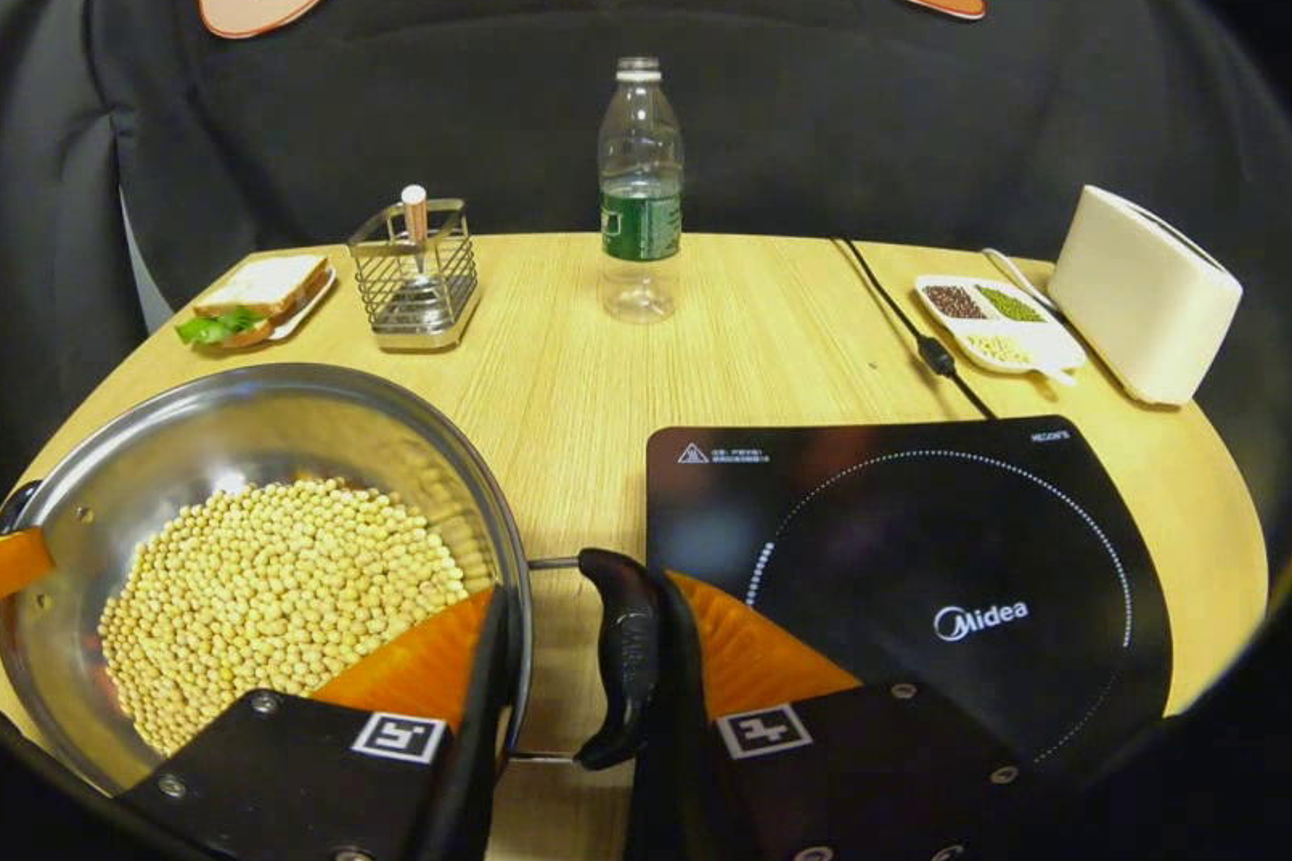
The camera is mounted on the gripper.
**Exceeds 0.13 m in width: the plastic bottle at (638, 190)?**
Nope.

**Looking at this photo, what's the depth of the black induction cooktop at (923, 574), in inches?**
Roughly 6.7 in.

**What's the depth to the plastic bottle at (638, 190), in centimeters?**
Roughly 37.6 cm.

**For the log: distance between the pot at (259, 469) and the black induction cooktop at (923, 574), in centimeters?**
Roughly 33.7 cm.

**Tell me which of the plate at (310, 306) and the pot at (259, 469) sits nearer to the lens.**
The pot.

